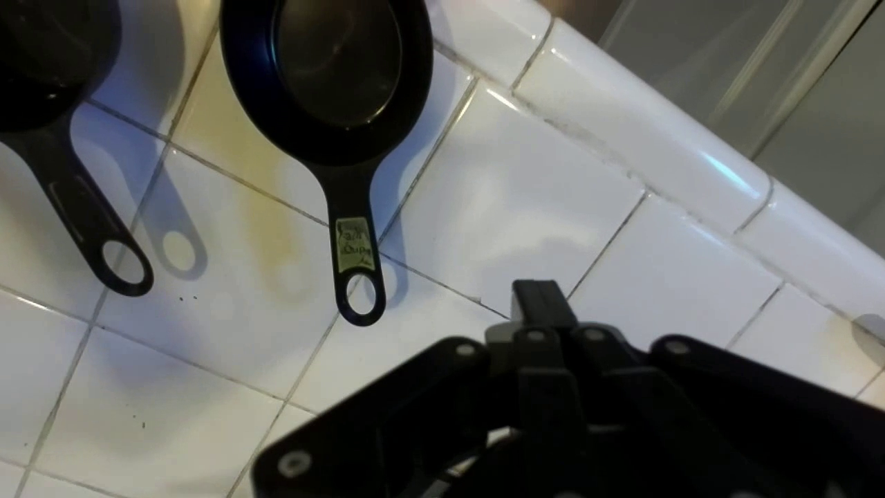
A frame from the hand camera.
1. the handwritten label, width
approx. 0.015 m
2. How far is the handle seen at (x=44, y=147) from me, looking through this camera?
approx. 0.199 m
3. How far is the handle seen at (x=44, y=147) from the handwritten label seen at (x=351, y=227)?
approx. 0.122 m
